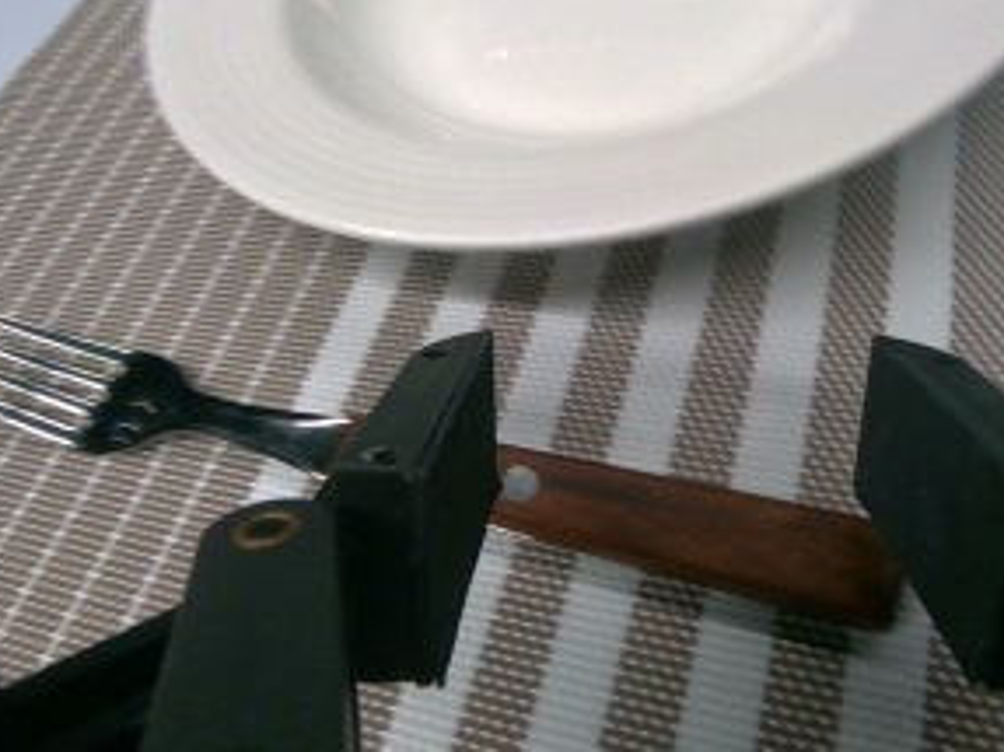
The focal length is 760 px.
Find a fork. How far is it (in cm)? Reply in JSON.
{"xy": [103, 393], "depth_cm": 16.7}
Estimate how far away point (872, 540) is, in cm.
11.2
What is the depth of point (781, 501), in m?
0.12
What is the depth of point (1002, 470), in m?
0.07
